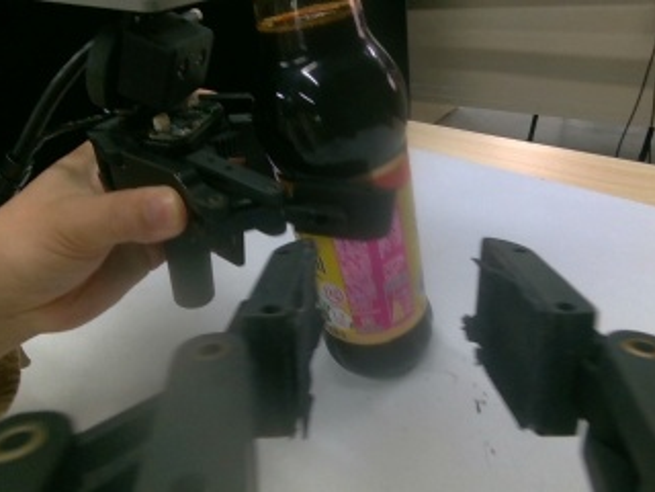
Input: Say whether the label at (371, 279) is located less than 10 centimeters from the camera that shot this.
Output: No.
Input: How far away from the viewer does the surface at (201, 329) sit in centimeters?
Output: Around 32.3 centimeters.
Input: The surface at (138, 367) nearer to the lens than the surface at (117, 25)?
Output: No.
